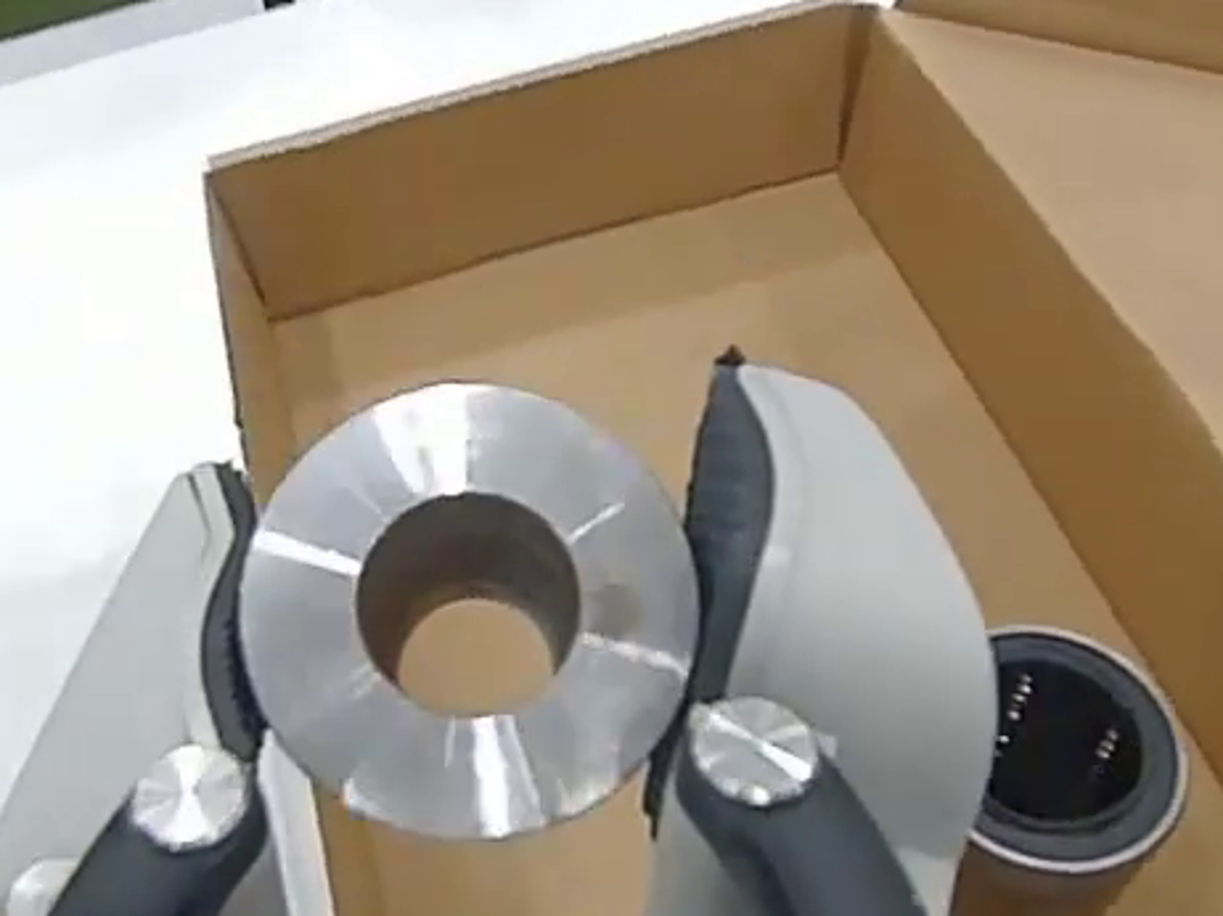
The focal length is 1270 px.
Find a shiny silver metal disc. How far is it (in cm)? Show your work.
Position in the image: (461, 491)
Edges: (239, 611), (697, 611)
Apparent size = 697 - 239 = 458 px
Actual size: about 3.8 cm
Distance = focal length * actual size / apparent size = 1270 * 3.8 / 458 = 10.5 cm
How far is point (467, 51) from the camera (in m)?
0.513
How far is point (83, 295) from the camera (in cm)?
45.7
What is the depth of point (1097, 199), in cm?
33.7
